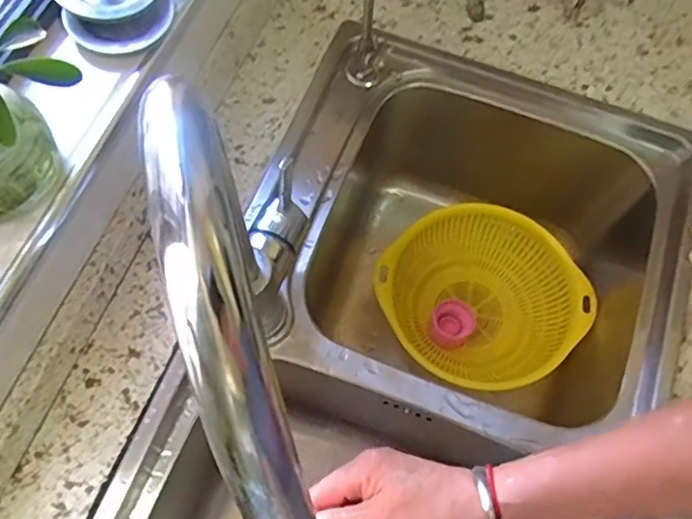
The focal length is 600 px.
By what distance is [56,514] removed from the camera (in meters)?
0.452

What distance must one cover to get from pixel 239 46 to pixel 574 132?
353 mm

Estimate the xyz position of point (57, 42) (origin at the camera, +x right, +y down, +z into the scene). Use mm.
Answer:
(-232, -175, 481)

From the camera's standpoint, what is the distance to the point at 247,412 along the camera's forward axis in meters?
0.169

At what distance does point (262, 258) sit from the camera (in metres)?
0.430

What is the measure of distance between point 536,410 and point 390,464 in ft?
0.981

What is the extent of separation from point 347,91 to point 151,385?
1.130 ft

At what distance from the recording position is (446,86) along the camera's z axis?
0.634 metres

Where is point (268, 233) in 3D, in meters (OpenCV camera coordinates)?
(-0.060, -0.020, 0.464)

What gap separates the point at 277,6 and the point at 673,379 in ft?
1.742

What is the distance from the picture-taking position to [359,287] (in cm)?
74.9

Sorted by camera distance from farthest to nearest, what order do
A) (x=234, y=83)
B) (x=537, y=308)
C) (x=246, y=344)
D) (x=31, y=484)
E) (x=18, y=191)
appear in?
(x=537, y=308) > (x=234, y=83) > (x=31, y=484) > (x=18, y=191) > (x=246, y=344)

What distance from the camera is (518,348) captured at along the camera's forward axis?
2.267ft

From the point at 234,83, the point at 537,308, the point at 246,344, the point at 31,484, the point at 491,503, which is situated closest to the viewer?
the point at 246,344

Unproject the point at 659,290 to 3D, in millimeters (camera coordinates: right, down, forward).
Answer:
(282, 28, 539)

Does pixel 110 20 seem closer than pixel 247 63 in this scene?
Yes

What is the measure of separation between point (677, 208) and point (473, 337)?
0.859 ft

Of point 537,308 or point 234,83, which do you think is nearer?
point 234,83

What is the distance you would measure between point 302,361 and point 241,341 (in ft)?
1.148

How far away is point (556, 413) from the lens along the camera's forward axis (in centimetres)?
61.3

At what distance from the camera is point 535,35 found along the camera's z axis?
645 mm

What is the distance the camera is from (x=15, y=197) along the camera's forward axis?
404 millimetres

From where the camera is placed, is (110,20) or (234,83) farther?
(234,83)
